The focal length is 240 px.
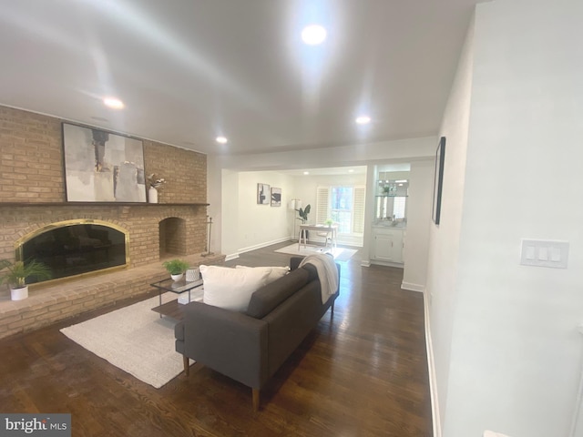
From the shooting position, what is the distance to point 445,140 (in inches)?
80.0

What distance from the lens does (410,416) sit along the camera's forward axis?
1648mm

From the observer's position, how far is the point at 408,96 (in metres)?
2.19

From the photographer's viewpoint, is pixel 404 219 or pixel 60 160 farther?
pixel 404 219

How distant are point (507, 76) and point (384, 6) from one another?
2.20 ft

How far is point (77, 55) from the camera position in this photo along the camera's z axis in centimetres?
170

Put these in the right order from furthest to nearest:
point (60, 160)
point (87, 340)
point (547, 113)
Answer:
1. point (60, 160)
2. point (87, 340)
3. point (547, 113)

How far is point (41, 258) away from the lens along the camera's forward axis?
3.06 m

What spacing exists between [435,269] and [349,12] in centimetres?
216

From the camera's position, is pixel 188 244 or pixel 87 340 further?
pixel 188 244

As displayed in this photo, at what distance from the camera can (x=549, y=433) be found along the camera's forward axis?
1162mm

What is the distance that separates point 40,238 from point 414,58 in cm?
446

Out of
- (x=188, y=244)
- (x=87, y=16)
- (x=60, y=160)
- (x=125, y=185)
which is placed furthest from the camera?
(x=188, y=244)

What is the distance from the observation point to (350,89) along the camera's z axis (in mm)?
2080

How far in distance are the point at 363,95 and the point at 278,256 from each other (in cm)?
463

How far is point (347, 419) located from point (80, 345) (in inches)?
98.2

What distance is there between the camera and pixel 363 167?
6.89 meters

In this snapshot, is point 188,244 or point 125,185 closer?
point 125,185

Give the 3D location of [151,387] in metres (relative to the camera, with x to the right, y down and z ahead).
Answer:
(-1.06, 1.28, 1.82)

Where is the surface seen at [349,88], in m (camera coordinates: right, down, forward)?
(0.50, -1.11, 2.06)

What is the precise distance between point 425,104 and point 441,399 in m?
2.41

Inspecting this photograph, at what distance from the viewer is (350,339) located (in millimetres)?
2559

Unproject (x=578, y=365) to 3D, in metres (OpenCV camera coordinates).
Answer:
(1.31, 0.67, 1.10)
